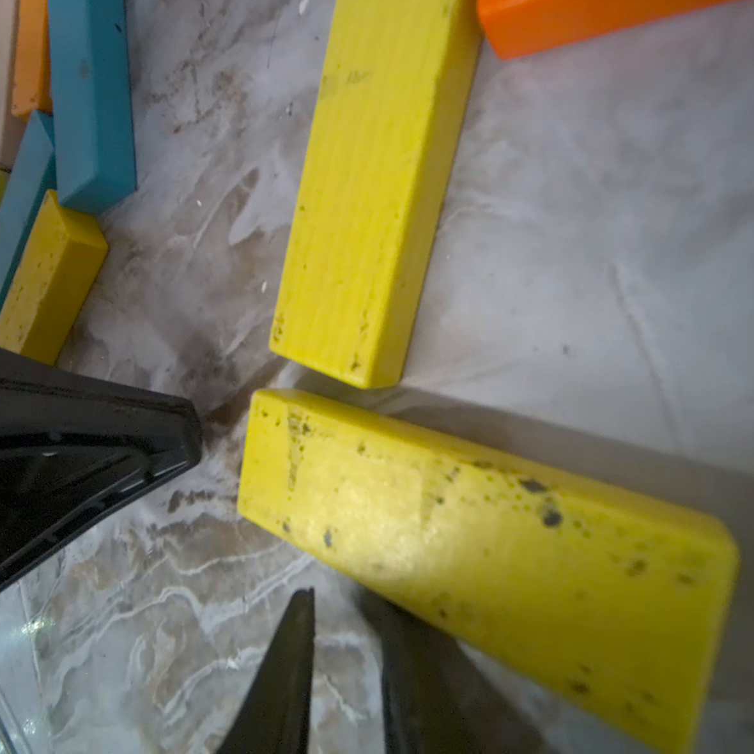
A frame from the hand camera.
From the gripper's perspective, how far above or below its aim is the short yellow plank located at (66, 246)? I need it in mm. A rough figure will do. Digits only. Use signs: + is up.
54
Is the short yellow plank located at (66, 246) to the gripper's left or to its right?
left
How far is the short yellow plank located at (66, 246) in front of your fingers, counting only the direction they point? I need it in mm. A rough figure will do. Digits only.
96
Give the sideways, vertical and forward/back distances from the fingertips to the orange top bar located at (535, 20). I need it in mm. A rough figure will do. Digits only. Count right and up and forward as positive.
[30, 104, 27]
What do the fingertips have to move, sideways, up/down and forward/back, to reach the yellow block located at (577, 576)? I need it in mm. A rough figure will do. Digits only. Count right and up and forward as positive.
[33, 35, -19]
